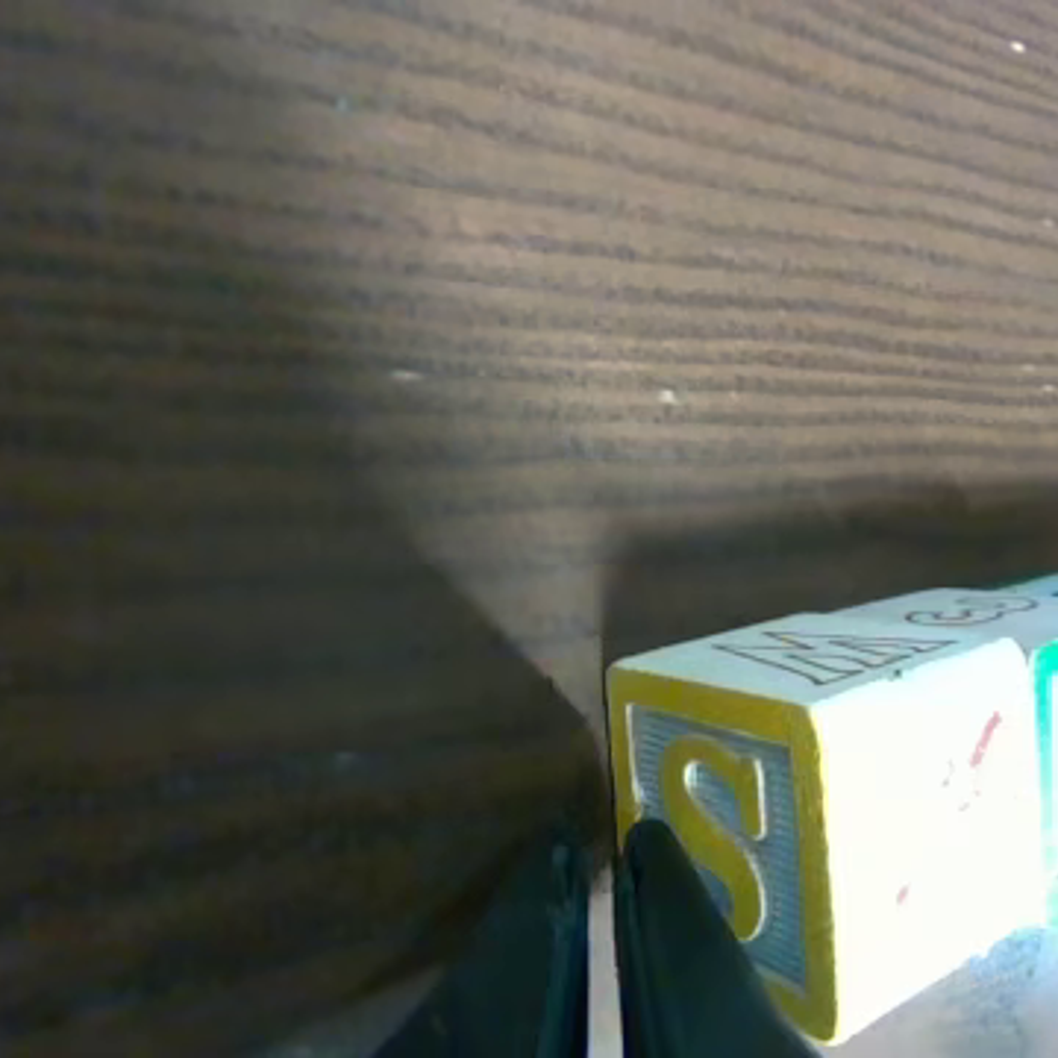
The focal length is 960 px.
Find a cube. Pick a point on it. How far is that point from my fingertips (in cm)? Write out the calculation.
Where the fingertips would meet: pixel (591, 869), depth ≈ 9.5 cm
Cube: pixel (824, 753), depth ≈ 7.7 cm
Forward = object depth − fingertip depth = 7.7 − 9.5 = -1.8 cm
Right of the fingertips ≈ 1.9 cm
Down from the fingertips ≈ -1.6 cm
Straight-line distance = √(forward² + right² + down²) = √((-1.8)² + 1.9² + (-1.6)²) = 3.1 cm
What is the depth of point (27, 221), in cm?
7.0
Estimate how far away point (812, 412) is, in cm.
12.0
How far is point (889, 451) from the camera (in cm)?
13.0
